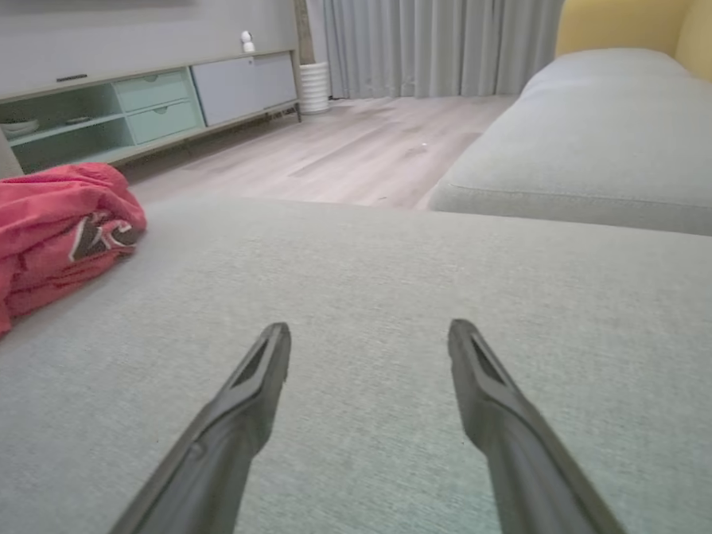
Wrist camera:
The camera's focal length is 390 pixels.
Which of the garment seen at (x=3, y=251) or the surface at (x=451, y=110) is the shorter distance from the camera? garment seen at (x=3, y=251)
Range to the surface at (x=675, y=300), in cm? 22.9
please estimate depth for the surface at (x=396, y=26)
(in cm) 360.8
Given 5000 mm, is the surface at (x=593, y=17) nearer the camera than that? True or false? True.
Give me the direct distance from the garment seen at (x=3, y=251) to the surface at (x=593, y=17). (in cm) 293.7
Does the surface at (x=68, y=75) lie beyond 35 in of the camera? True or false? True.
